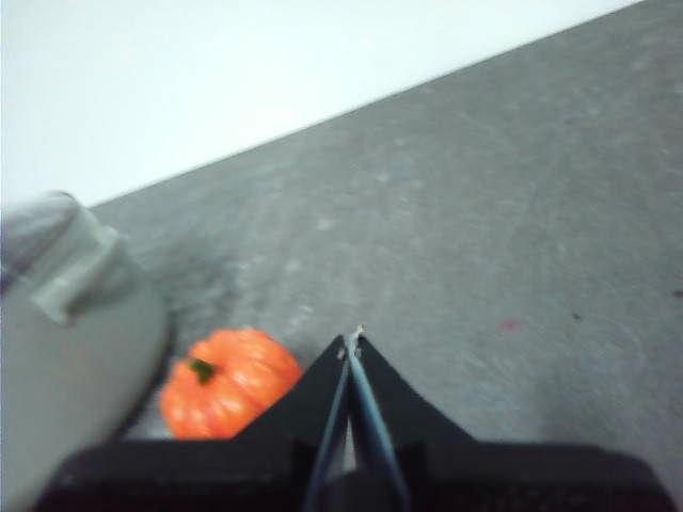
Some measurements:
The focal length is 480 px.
Forward gap along the approach axis between gripper tips and the pumpkin in cm? Answer in a sentence.
=> Only counting the approach direction, the pumpkin is forward of the fingertip plane by 11.3 centimeters.
How do I reposition the tool tip sideways and up or down so it's aimed at the pumpkin in cm? Answer in a sentence.
=> Aiming the tool tip at the pumpkin without moving forward requires 6.2 centimeters to the left and 8.8 centimeters down.
